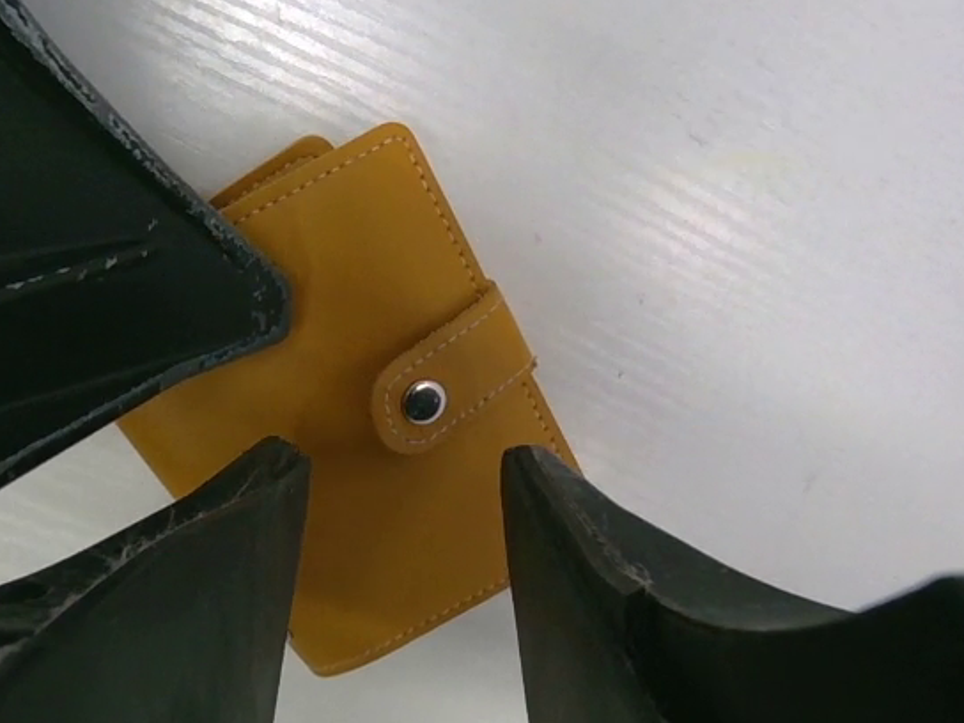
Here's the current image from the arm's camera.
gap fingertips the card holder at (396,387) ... 0.016 m
